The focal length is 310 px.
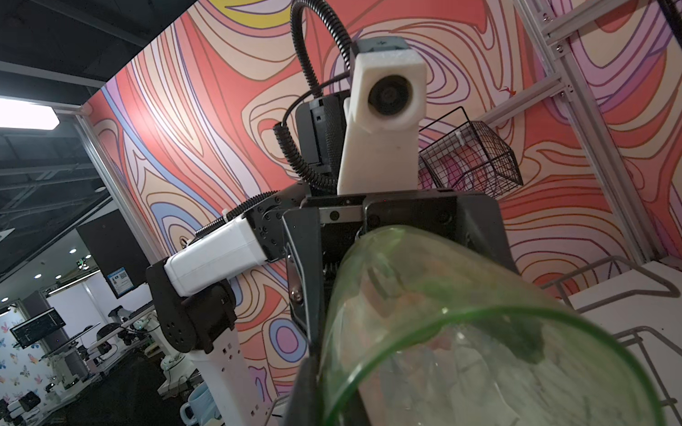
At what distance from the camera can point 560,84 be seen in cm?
62.1

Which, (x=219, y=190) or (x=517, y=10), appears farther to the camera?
(x=219, y=190)

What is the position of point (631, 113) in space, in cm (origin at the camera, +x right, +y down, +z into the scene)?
(50.1, -16.2, 56.1)

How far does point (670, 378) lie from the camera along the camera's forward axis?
446 mm

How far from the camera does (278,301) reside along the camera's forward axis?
792 mm

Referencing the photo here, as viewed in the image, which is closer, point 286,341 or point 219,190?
point 219,190

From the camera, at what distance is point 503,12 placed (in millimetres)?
626

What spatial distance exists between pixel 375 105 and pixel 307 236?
7.2cm

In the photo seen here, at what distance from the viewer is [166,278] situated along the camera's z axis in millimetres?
383

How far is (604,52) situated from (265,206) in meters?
0.633

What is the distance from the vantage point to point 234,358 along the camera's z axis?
453mm

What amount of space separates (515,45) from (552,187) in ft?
0.946

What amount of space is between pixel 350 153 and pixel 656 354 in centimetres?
58.4

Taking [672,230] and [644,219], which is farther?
[644,219]

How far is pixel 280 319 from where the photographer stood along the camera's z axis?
31.55 inches

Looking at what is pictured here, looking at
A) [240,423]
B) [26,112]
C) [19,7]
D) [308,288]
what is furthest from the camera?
[19,7]

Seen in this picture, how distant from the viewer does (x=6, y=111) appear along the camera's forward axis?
0.561 m

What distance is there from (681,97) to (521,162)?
0.237m

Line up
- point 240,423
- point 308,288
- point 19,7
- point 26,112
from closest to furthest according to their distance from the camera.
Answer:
1. point 308,288
2. point 240,423
3. point 26,112
4. point 19,7

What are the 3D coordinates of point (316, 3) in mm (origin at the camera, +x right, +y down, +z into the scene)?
(-15, -116, 175)

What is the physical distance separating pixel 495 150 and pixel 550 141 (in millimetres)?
124

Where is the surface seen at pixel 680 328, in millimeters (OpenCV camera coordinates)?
(499, 158, 498)

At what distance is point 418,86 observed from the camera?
150mm
